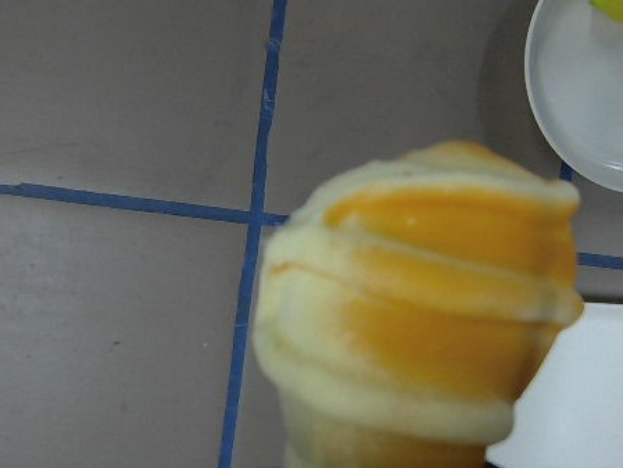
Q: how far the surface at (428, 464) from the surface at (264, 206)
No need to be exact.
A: Straight line: 0.40m.
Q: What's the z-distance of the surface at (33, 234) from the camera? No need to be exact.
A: Maybe 0.49m.
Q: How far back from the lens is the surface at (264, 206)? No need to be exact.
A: Roughly 0.49m.
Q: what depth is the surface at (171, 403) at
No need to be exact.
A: That's 0.52m.
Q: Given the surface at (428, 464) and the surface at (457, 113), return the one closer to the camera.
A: The surface at (428, 464) is in front.
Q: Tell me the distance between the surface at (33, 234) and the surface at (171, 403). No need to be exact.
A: They're about 0.17m apart.
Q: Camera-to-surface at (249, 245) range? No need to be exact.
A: The surface at (249, 245) sits about 0.50m away.
